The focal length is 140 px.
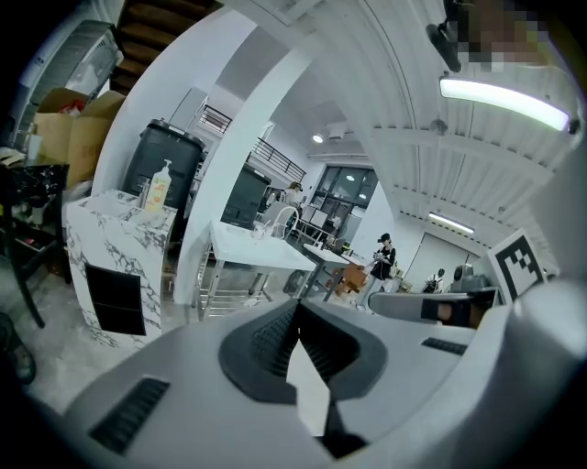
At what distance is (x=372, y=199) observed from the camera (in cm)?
528.0

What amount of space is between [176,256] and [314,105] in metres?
6.05

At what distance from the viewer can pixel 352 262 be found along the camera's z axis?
262.7 cm

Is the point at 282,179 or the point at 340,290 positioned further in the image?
the point at 282,179

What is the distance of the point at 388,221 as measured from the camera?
15.481 feet

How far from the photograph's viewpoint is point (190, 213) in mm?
797

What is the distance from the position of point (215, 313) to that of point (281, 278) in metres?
1.13

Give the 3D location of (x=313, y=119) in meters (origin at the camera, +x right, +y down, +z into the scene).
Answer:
(0.728, -4.756, 4.805)

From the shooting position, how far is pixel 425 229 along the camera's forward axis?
3.79m

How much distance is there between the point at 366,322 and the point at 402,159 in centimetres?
313.3

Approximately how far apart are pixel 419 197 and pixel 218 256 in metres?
4.22

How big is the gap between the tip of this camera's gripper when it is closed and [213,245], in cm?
67.1

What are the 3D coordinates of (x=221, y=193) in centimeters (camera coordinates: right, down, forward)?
(-52.0, -27.5, 88.1)

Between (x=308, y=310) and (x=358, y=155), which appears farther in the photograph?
(x=358, y=155)

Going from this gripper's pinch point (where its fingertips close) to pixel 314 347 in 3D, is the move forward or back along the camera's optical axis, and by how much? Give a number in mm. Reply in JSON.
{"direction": "back", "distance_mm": 28}

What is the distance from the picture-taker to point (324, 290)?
87.24 inches

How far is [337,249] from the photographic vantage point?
3.89 metres

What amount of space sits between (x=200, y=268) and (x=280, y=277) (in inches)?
49.52

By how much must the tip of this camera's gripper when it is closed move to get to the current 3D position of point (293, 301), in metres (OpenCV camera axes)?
(-0.010, 0.001, -0.007)

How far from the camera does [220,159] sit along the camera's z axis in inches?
31.09

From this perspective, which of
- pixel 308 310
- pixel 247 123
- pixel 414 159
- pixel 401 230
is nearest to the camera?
pixel 308 310

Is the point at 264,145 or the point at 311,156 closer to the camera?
the point at 264,145

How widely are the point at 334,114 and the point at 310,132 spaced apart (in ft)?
6.71

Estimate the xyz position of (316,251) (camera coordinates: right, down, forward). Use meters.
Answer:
(0.285, 0.252, 1.845)

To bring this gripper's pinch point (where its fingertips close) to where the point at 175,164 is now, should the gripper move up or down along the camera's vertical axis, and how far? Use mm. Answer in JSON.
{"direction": "up", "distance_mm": 597}

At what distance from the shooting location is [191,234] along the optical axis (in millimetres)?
843

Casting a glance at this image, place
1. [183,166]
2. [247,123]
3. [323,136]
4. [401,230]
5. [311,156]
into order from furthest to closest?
1. [311,156]
2. [323,136]
3. [401,230]
4. [183,166]
5. [247,123]
